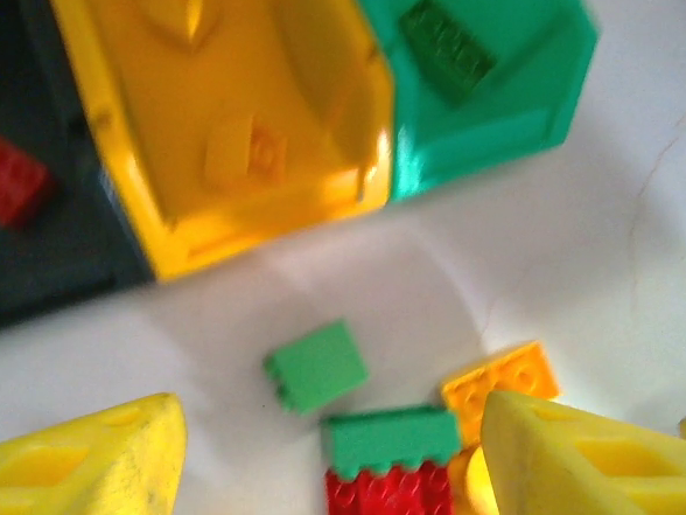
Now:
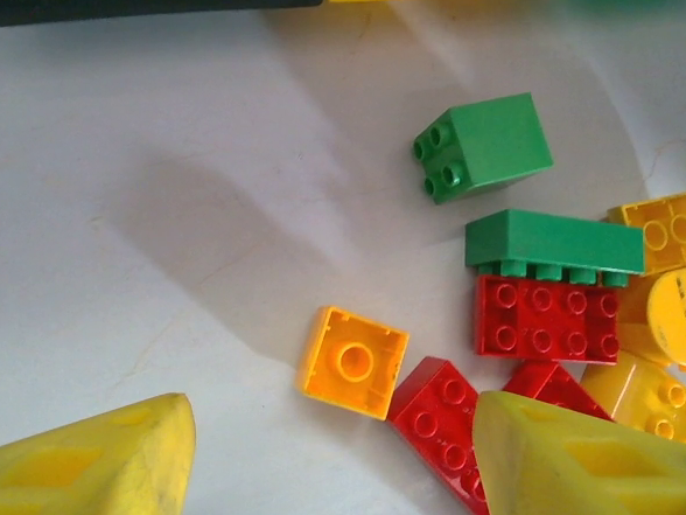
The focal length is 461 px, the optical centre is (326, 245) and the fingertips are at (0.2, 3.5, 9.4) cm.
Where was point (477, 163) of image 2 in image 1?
[303, 391]
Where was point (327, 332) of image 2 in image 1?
out of view
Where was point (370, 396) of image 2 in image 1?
out of view
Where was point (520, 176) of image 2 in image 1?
[343, 393]
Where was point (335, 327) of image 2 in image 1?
out of view
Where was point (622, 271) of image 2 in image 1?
[443, 451]
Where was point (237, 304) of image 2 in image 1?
out of view
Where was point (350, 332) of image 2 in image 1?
out of view
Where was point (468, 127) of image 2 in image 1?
[292, 361]
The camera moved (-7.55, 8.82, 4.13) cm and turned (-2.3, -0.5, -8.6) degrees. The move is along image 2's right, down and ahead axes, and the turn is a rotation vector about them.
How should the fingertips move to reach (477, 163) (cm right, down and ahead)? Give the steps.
Same point in image 1: (303, 391)
Lens distortion: small
Without the rotation = (303, 391) rotated by (2.3, 0.5, 8.6) degrees = (287, 366)
Disparity in y = 366 − 163 = 203 px
Pixels from centre = 366 − 245 = 121 px
Depth = (focal length × move down − pixels from centre × move ahead) ÷ disparity = (461 × 8.82 − 121 × 4.13) ÷ 203 = (4066.02 − 499.73) ÷ 203 = 3566.29 ÷ 203 = 17.6 cm
Right of the camera = (x − centre x) × depth ÷ focal length = (477 − 326) × 17.6 ÷ 461 = 5.8 cm
Down from the camera = (y − centre y) × depth ÷ focal length = (163 − 245) × 17.6 ÷ 461 = -3.1 cm
From the fingertips = (right, down, depth) − fingertips = (5.8, -3.1, 17.6) − (0.2, 3.5, 9.4) = (5.6, -6.6, 8.2) cm
If I closed now, would that point be between the fingertips? no
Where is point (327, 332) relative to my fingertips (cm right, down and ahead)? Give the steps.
Same point in image 1: out of view, so can't triangulate
Depth ≈ 16.2 cm
Right of the camera = (x − centre x) × depth ÷ focal length = (327 − 326) × 16.2 ÷ 461 = 0.0 cm
Down from the camera = (y − centre y) × depth ÷ focal length = (332 − 245) × 16.2 ÷ 461 = 3.1 cm
From the fingertips = (right, down, depth) − fingertips = (0.0, 3.1, 16.2) − (0.2, 3.5, 9.4) = (-0.2, -0.4, 6.8) cm
If I closed now, would that point be between the fingertips? no
